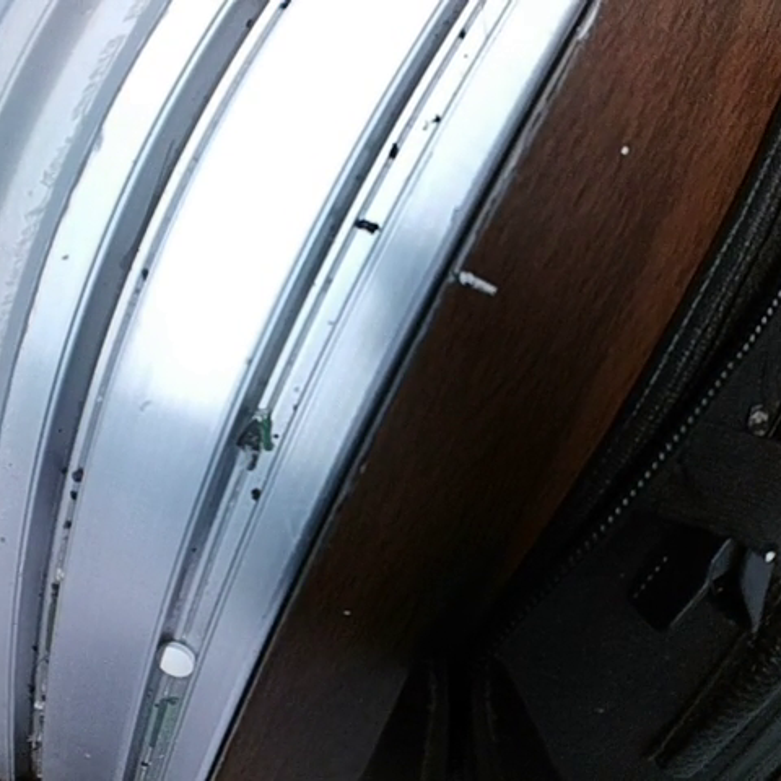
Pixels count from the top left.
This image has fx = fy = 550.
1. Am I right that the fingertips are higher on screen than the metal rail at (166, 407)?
No.
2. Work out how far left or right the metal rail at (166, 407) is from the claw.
Left: 46 mm.
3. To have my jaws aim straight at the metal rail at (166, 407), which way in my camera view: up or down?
Up.
